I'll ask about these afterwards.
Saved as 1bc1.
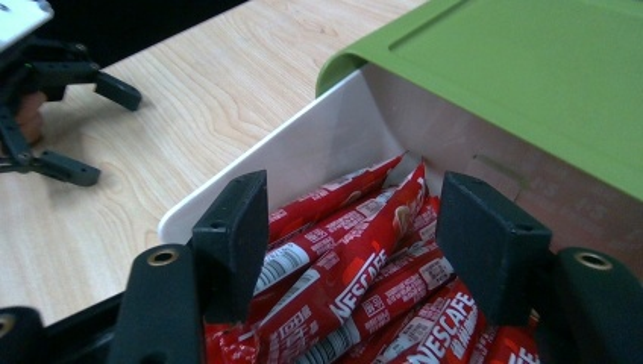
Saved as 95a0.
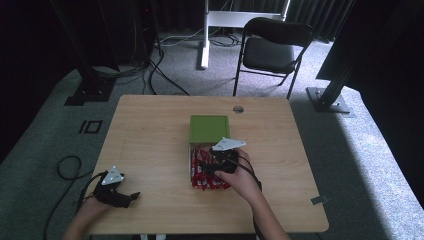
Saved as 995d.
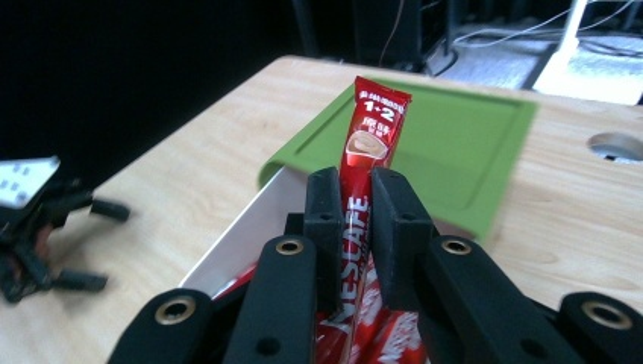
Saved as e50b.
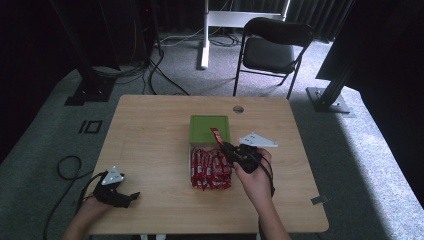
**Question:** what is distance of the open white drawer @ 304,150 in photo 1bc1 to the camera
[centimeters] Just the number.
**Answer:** 15.1

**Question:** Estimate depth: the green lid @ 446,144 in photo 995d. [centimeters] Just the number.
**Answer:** 21.0

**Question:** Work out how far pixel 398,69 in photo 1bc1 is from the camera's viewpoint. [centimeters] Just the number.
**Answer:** 13.0

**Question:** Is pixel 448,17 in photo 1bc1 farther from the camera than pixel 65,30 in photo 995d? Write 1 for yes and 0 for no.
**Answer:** 0

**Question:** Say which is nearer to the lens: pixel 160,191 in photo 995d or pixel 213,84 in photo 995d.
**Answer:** pixel 160,191 in photo 995d

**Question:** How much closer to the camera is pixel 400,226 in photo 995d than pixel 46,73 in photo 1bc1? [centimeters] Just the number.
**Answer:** 19.9

